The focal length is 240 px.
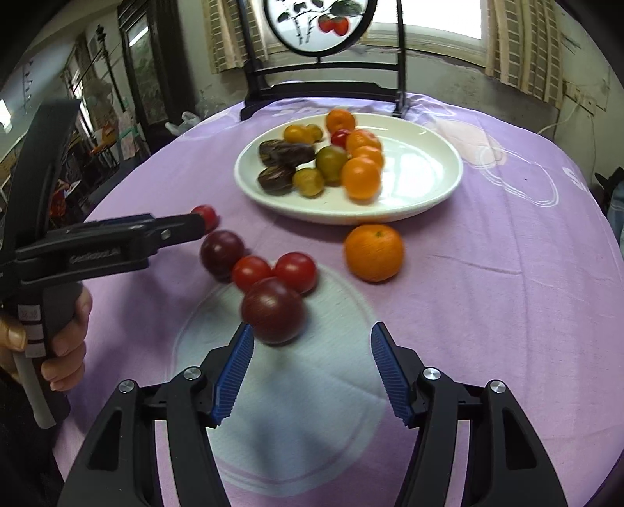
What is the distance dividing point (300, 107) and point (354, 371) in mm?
505

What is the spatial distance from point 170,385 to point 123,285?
8.25 inches

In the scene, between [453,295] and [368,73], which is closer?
[453,295]

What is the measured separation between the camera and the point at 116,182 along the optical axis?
129.4 centimetres

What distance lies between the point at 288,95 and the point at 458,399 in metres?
0.594

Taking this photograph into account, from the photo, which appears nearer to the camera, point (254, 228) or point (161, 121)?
point (254, 228)

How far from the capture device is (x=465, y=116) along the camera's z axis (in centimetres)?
34.6

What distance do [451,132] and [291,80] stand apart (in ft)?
3.305

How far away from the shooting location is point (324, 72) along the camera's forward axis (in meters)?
0.860

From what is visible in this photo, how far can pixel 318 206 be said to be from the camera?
22.0 cm

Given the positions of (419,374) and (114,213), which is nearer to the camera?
(419,374)

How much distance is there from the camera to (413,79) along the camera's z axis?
0.722 m

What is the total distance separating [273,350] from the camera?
15.1 cm

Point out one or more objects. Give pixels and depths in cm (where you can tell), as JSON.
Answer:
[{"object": "loose red tomato", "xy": [206, 215]}, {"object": "white plate", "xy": [424, 171], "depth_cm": 24.0}, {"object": "round painted panel", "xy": [320, 23]}, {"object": "orange", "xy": [374, 252], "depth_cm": 15.6}, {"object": "dark plum", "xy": [221, 254], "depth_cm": 16.8}]

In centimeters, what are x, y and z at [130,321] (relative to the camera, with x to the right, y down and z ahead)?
(-17.2, 5.2, 17.4)

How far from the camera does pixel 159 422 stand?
11.9 cm

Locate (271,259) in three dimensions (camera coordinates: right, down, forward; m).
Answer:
(-0.035, -0.005, 0.197)

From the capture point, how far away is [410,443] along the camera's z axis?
103 mm
